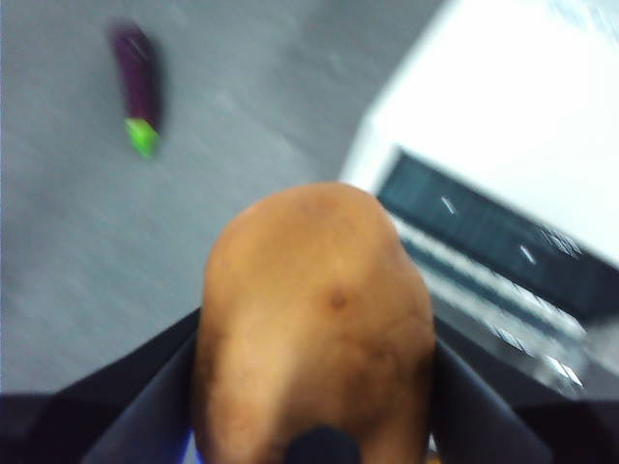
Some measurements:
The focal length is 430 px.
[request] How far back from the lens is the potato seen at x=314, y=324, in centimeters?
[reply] 8.1 cm.
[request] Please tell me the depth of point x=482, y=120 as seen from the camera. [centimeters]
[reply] 30.6 cm.
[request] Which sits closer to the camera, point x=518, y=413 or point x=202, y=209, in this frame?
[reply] Point x=518, y=413.
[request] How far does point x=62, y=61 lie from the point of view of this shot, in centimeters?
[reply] 51.7 cm.
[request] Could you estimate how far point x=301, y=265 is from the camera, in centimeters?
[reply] 8.7 cm.
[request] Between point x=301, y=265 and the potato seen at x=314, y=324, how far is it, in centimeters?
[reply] 1.2 cm.
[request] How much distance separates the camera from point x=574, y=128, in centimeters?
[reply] 31.1 cm.
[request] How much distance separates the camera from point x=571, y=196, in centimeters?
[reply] 29.3 cm.
